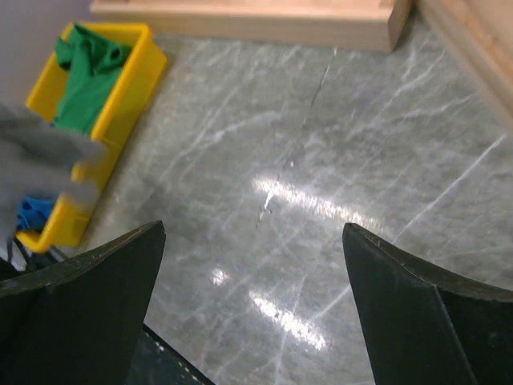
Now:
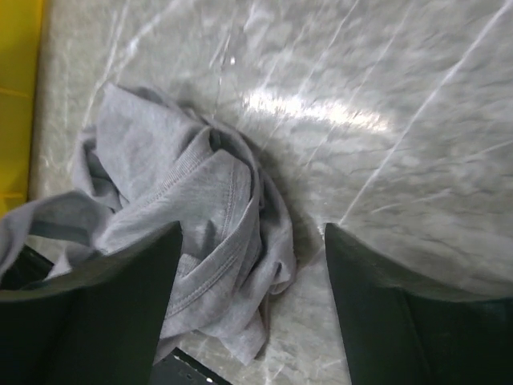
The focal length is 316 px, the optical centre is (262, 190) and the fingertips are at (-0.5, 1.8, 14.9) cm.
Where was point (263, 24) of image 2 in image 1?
[317, 147]
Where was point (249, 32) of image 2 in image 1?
[307, 149]
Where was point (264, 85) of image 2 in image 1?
[311, 184]
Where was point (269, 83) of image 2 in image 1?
[315, 184]
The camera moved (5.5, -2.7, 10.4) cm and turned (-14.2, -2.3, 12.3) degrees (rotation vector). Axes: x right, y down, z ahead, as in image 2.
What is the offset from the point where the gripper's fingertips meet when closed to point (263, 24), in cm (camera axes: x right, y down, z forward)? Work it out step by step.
Match in image 1: (317, 147)
Lens distortion: small
Corrected for the turn = (317, 147) rotated by (14.2, 2.3, -12.3) degrees = (314, 49)
Disparity in x = 314 − 263 = 51 px
Pixels from centre = 314 − 262 = 52 px
Depth = (focal length × move right − pixels from centre × move ahead) / disparity = (316 × 5.5 − 52 × 10.4) / 51 = (1738 − 540.8) / 51 = 1197.2 / 51 = 23.5 cm
Right of the camera ≈ 0.1 cm
Down from the camera ≈ -12.5 cm
From the fingertips = (right, down, depth) − fingertips = (0.1, -12.5, 23.5) − (-0.5, 1.8, 14.9) = (0.6, -14.3, 8.6) cm
Is that point where the fingertips would close? no
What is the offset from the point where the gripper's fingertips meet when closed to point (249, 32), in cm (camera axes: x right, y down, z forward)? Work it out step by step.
Match in image 1: (307, 149)
Lens distortion: small
Corrected for the turn = (307, 149) rotated by (14.2, 2.3, -12.3) degrees = (304, 54)
Disparity in x = 304 − 249 = 55 px
Pixels from centre = 304 − 262 = 42 px
Depth = (focal length × move right − pixels from centre × move ahead) / disparity = (316 × 5.5 − 42 × 10.4) / 55 = (1738 − 436.8) / 55 = 1301.2 / 55 = 23.7 cm
Right of the camera = (x − centre x) × depth / focal length = (249 − 262) × 23.7 / 316 = -1.0 cm
Down from the camera = (y − centre y) × depth / focal length = (32 − 190) × 23.7 / 316 = -11.8 cm
From the fingertips = (right, down, depth) − fingertips = (-1.0, -11.8, 23.7) − (-0.5, 1.8, 14.9) = (-0.5, -13.6, 8.8) cm
Is that point where the fingertips would close? no
